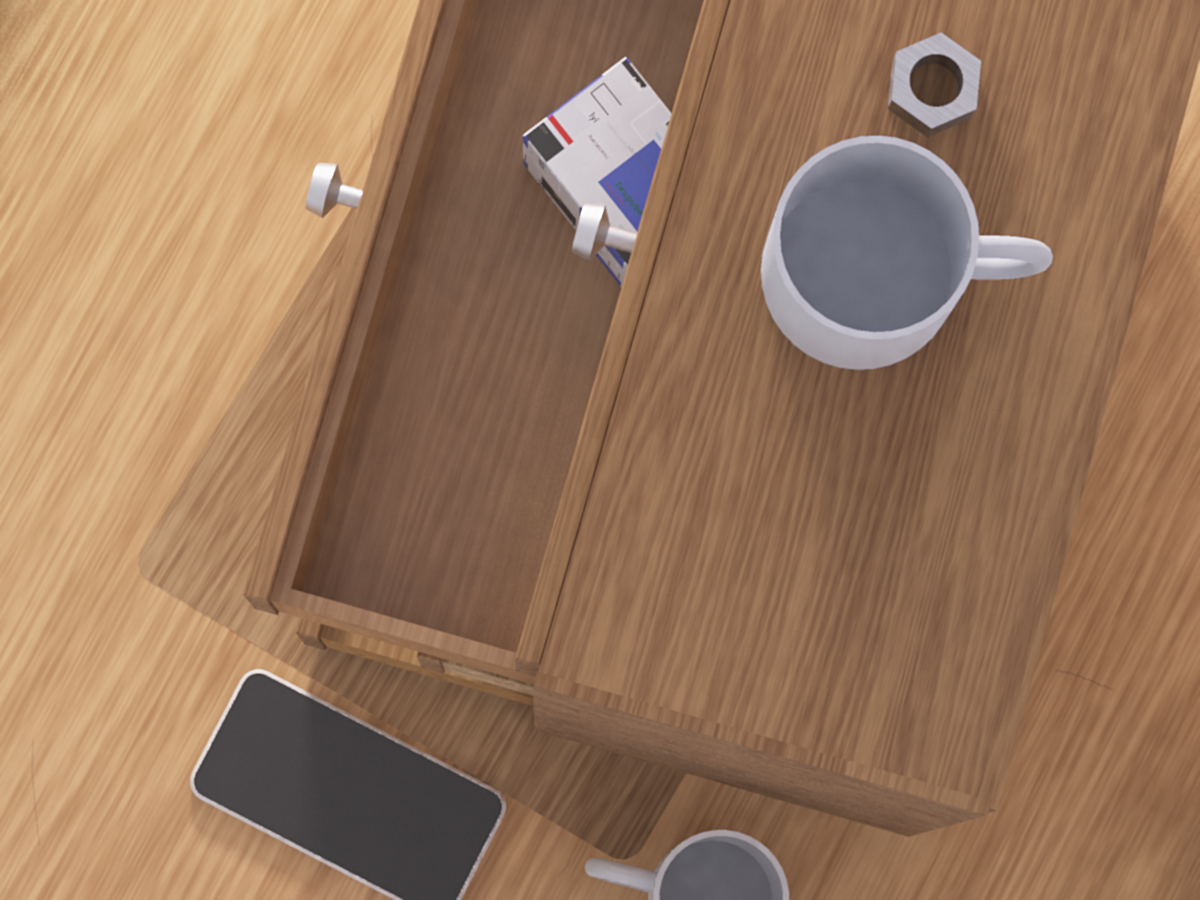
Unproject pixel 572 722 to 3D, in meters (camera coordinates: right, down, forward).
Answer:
(-0.014, 0.136, 1.955)

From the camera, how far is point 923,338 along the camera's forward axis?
68.31 inches

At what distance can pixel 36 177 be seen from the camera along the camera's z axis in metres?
2.162

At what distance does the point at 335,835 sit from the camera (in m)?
2.112

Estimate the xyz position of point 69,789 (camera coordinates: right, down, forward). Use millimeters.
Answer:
(-286, 183, 2121)

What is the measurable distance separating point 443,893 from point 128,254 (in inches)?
15.37

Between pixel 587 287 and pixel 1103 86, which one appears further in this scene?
pixel 587 287

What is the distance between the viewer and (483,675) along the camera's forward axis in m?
1.984

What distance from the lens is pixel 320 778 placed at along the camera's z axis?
2116 mm

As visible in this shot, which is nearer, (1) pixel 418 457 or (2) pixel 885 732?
(2) pixel 885 732

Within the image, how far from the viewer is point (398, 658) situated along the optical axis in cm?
205.7

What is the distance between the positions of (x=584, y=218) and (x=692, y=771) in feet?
1.285

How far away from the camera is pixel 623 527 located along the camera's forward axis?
1.766 m

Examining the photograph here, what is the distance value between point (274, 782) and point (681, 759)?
243 mm

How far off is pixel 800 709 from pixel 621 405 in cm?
15.9

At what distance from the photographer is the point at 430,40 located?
189.5cm

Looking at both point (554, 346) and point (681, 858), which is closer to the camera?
point (554, 346)
